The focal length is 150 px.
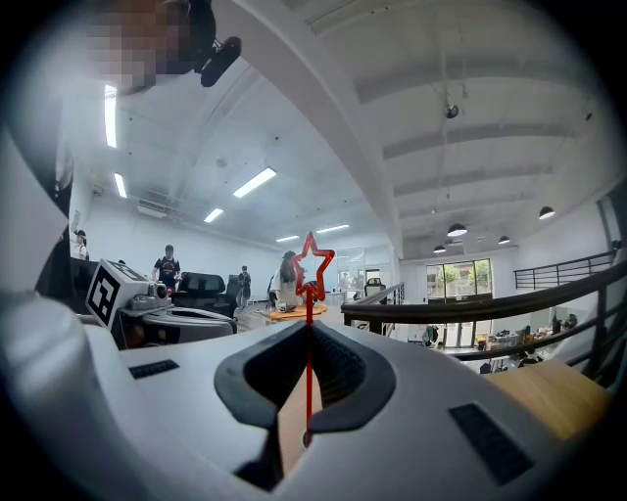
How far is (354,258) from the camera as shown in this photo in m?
5.77

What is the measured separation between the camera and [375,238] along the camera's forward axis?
573.0 centimetres

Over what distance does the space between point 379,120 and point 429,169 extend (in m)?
2.09

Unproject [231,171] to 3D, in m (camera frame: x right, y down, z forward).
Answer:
(-2.127, -1.987, 3.319)

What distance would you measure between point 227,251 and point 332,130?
6.28 meters

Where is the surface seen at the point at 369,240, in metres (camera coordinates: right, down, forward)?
(2.316, -0.309, 5.824)

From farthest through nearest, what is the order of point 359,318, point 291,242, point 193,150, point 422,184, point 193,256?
1. point 291,242
2. point 193,256
3. point 422,184
4. point 193,150
5. point 359,318

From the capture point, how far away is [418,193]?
381.7cm

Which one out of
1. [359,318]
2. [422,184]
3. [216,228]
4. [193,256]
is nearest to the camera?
[359,318]

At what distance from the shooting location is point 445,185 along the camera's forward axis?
10.785 ft

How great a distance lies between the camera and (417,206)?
15.085 feet

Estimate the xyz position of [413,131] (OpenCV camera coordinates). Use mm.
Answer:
(2025, -2345, 2167)

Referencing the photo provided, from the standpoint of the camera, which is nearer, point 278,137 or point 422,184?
point 278,137

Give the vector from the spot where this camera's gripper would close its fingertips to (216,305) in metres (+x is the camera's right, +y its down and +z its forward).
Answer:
(-0.807, 0.434, 0.953)

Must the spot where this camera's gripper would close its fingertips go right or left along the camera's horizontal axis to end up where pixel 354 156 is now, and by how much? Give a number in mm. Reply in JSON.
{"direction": "right", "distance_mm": 375}

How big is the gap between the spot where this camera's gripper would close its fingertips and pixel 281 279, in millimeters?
1949

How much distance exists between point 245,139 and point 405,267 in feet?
27.36

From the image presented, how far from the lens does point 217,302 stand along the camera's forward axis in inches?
42.49

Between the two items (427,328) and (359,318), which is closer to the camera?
(359,318)

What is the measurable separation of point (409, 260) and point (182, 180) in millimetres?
9606

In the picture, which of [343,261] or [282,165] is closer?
[282,165]

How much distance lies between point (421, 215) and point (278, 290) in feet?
18.85

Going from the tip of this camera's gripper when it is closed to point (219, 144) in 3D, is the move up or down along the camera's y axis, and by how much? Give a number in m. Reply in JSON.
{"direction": "up", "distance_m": 2.221}

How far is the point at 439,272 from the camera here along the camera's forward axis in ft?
20.05

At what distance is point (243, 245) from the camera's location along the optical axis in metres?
6.45

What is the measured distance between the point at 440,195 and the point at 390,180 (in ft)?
6.38

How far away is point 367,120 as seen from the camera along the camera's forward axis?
83.49 inches
